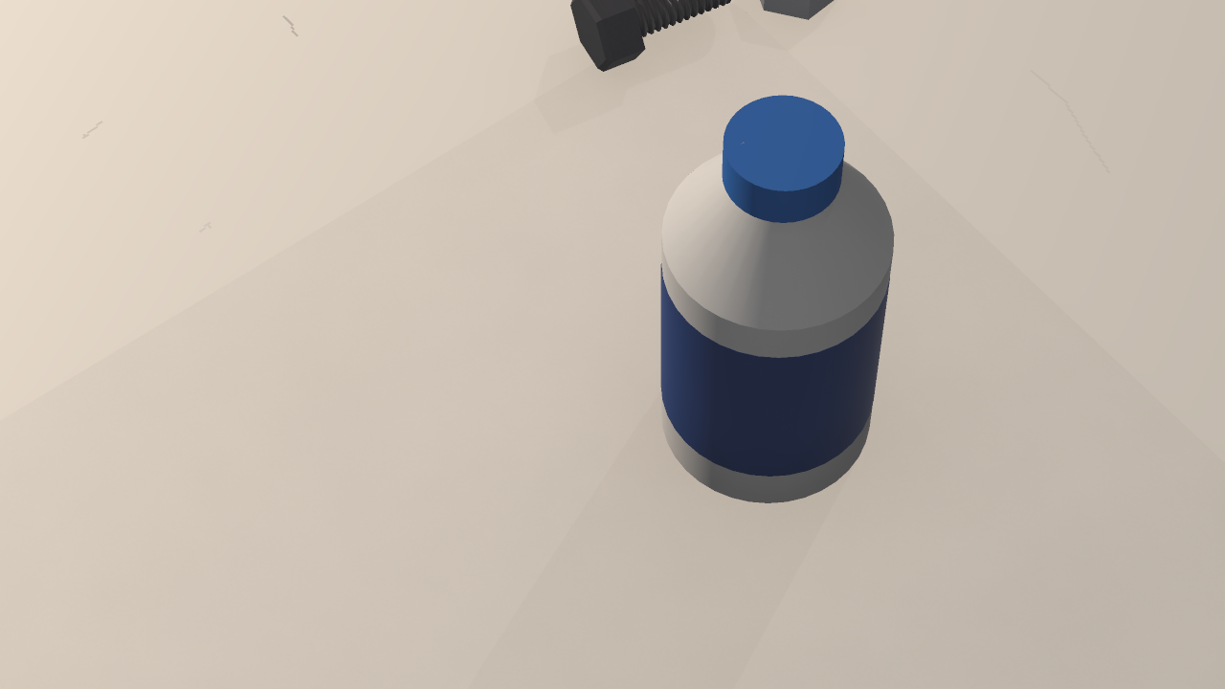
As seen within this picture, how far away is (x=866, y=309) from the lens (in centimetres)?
64.3

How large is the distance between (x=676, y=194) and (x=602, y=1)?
0.461 ft

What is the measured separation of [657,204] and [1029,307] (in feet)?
0.382

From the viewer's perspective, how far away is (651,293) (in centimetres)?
74.7

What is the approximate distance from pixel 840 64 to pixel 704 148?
55mm

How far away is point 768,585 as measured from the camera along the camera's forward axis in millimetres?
692

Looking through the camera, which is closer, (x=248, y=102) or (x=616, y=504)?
(x=616, y=504)

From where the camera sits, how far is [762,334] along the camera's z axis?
2.086ft

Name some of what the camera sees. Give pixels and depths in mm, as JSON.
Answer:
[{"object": "bottle", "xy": [772, 306], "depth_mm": 631}]

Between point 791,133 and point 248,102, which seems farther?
point 248,102

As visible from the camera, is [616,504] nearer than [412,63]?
Yes

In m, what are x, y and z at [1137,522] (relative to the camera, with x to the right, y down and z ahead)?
(0.147, 0.050, 0.701)

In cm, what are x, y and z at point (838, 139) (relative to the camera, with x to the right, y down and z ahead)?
(5.6, -5.1, 61.9)

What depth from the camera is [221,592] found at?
27.29 inches

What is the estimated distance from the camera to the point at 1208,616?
0.685 metres

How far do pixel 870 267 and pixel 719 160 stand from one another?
48mm

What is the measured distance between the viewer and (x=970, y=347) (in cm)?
73.4

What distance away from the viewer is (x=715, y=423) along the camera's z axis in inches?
26.73
